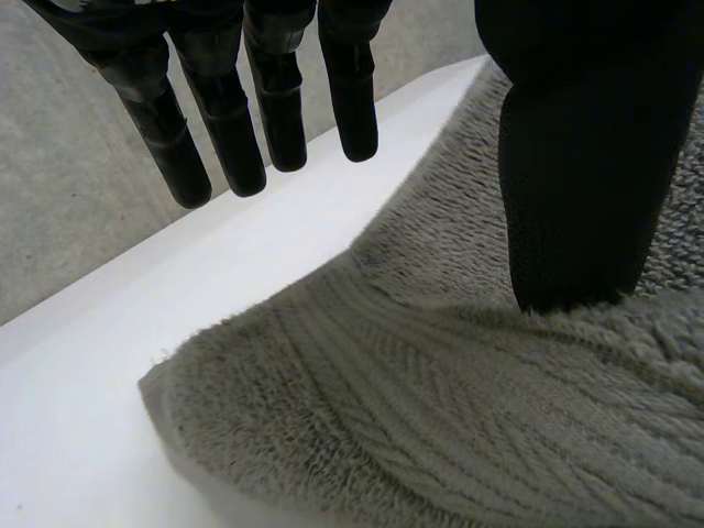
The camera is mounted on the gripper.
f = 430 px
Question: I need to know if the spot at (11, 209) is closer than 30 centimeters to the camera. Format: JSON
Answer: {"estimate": false}

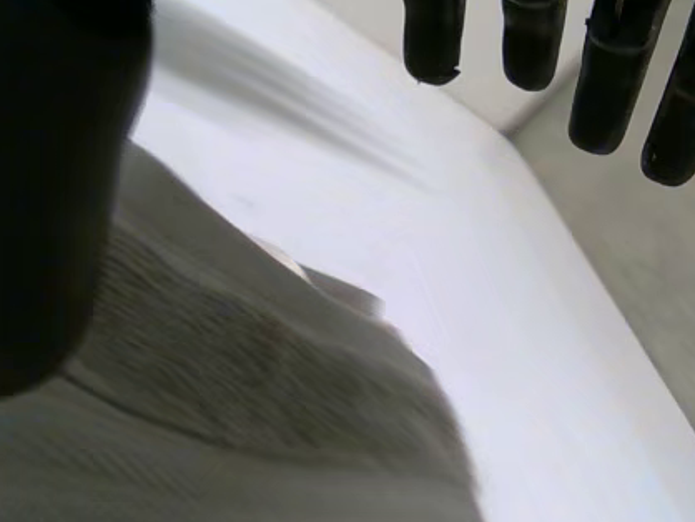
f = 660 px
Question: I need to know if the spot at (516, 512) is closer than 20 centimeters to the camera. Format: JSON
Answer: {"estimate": false}

